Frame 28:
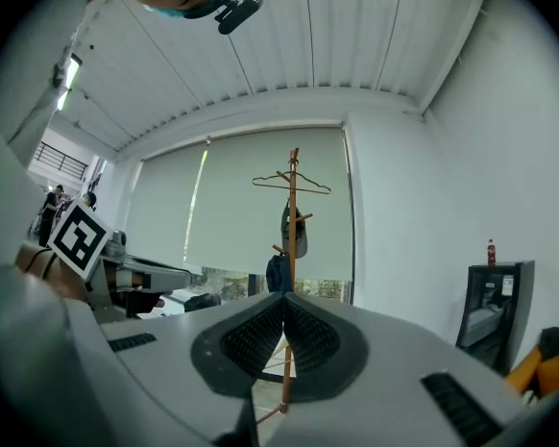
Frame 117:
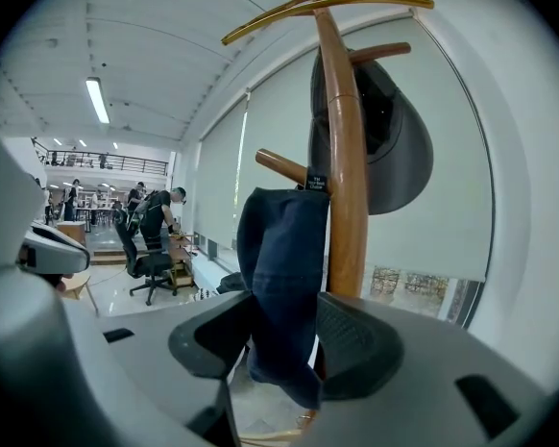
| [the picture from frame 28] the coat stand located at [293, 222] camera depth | 0.70m |
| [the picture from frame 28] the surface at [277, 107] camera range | 1.39m |
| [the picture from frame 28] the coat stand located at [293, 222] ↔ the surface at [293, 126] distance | 1.41m |
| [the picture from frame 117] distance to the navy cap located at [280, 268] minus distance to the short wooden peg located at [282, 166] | -0.04m |
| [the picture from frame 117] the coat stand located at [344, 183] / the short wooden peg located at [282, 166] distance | 0.06m |
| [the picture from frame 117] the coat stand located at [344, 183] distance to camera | 0.12m |
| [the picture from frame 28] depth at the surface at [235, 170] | 1.58m |
